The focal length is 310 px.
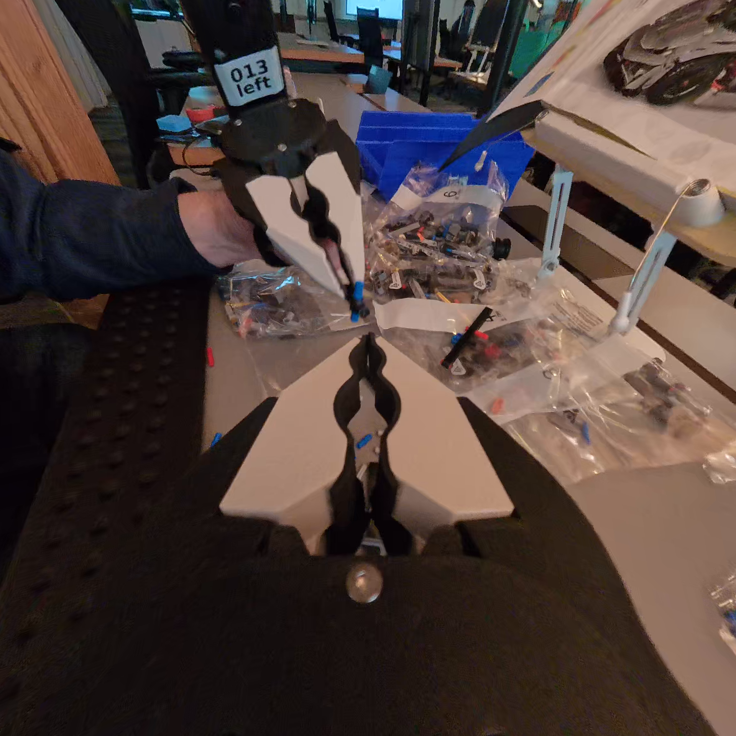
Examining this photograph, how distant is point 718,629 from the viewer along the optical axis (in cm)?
19.1

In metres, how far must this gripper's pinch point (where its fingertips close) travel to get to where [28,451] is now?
0.425

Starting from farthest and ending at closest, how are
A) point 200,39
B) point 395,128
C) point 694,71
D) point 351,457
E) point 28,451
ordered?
point 395,128 → point 28,451 → point 694,71 → point 200,39 → point 351,457

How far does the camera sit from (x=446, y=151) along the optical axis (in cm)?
52.6

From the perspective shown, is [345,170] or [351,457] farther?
[345,170]

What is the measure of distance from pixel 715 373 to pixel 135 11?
641.0 centimetres

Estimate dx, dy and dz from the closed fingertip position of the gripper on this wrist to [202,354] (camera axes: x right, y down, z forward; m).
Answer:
(-0.161, 0.002, 0.147)

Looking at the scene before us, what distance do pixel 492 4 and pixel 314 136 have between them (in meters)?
3.385

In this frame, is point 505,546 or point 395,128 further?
point 395,128

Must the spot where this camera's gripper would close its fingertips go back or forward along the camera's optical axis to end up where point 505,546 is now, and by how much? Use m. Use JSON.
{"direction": "back", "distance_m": 0.094}

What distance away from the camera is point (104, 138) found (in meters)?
2.856

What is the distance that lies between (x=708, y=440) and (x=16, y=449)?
0.662m

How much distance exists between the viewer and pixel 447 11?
15.673 ft

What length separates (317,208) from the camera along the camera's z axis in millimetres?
211

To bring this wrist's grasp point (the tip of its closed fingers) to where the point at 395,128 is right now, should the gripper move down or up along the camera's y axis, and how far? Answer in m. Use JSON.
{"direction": "up", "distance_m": 0.494}

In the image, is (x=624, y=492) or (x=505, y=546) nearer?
(x=505, y=546)

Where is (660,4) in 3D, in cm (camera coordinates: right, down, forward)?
(25.3, -31.5, 26.7)

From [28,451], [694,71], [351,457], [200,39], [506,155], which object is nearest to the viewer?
[351,457]

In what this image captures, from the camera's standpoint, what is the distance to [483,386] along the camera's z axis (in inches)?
11.68

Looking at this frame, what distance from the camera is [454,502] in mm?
65

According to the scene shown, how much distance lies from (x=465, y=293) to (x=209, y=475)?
34.6 cm

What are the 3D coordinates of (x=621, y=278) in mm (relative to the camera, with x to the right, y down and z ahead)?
(381, -134, 463)

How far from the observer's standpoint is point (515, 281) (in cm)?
36.6

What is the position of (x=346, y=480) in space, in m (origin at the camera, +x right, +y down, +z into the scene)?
(-0.005, 0.026, 0.071)

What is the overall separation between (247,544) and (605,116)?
0.389m

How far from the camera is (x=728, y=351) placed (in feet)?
1.203

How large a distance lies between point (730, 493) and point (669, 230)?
21.7 cm
